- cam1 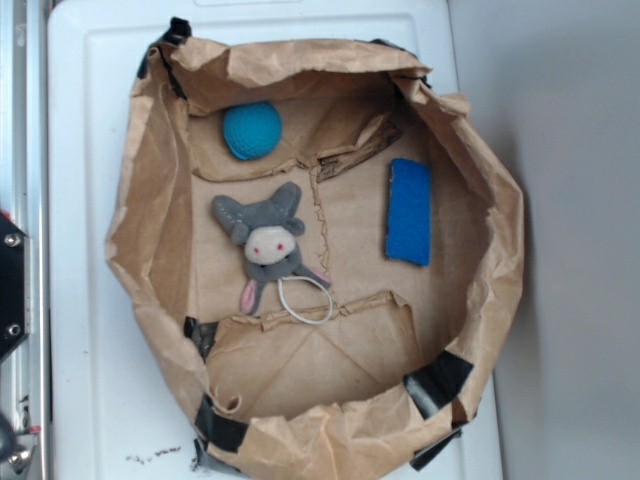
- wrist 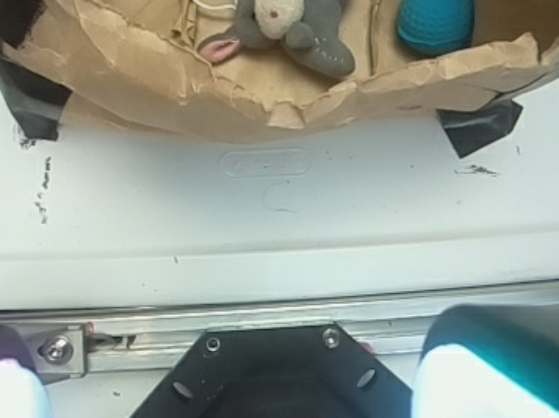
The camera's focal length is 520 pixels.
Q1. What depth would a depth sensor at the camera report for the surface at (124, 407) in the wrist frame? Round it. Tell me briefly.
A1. Its depth is about 27 cm.

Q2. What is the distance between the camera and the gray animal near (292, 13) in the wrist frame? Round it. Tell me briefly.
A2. The gray animal near (292, 13) in the wrist frame sits about 24 cm away.

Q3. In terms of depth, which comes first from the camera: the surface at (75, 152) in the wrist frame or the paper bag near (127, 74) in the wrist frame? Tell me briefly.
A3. Looks like the paper bag near (127, 74) in the wrist frame.

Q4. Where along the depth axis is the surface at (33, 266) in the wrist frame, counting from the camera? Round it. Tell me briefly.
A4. 27 cm, roughly.

